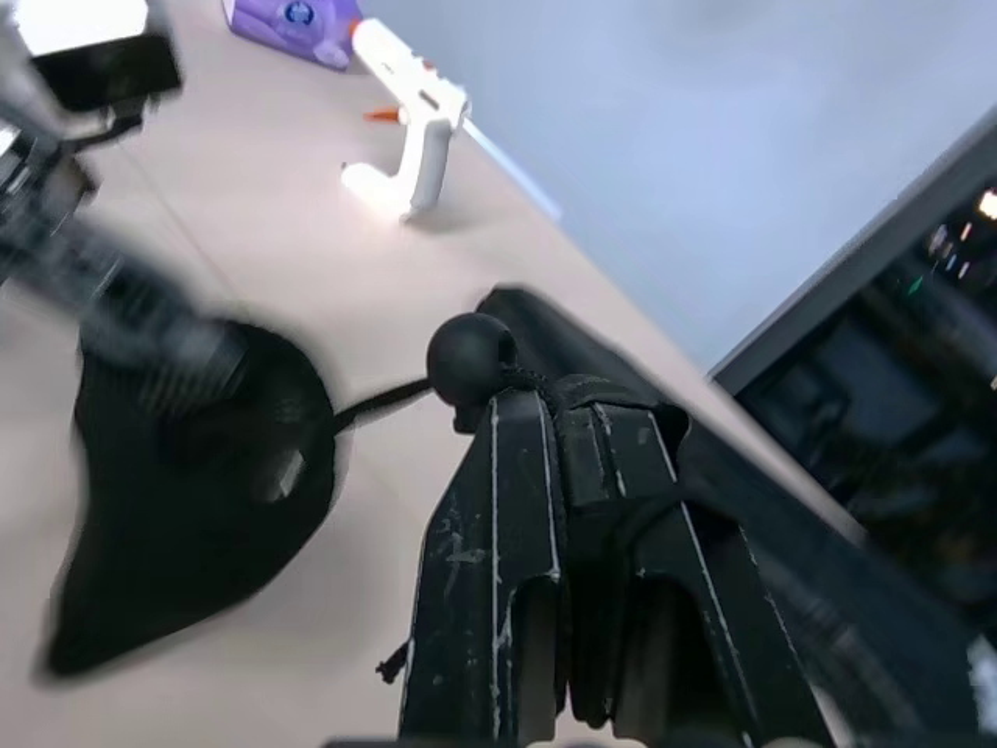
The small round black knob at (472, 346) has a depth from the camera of 10 cm.
